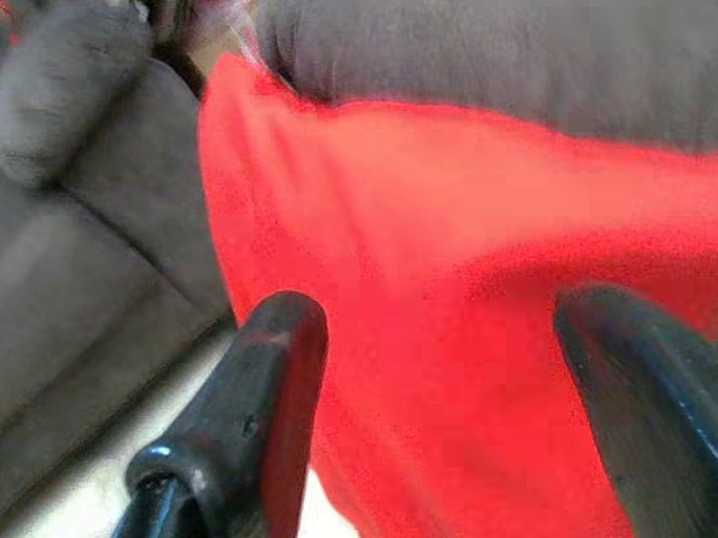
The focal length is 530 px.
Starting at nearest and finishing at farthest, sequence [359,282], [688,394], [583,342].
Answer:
[688,394], [583,342], [359,282]

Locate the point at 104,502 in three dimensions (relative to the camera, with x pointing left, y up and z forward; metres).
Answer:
(0.444, -0.406, 0.926)

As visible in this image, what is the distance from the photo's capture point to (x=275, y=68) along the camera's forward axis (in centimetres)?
31.1

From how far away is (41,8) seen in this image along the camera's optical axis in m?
1.016

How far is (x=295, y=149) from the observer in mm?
219

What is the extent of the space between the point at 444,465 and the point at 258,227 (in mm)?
134

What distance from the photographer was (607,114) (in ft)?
0.644

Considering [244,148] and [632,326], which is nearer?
[632,326]

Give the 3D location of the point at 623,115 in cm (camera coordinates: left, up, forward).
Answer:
(-10.0, 5.8, 19.7)

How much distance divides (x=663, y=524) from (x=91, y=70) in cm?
78.9

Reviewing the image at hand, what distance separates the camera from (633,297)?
0.084 meters

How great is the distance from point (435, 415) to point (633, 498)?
0.121m

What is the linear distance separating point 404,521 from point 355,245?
17.8 centimetres

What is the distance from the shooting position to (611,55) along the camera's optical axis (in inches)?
7.58

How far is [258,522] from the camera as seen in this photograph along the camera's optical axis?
0.202 feet

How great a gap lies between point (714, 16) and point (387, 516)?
0.282 m

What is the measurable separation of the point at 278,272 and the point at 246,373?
0.176m

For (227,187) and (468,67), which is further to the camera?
(227,187)

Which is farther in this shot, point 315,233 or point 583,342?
point 315,233

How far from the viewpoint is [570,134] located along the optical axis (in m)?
0.200

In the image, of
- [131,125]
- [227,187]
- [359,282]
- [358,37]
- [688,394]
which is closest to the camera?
[688,394]

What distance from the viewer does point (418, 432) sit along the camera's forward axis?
0.678 feet

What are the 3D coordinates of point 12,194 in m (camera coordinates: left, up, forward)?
(0.512, 0.110, 0.794)
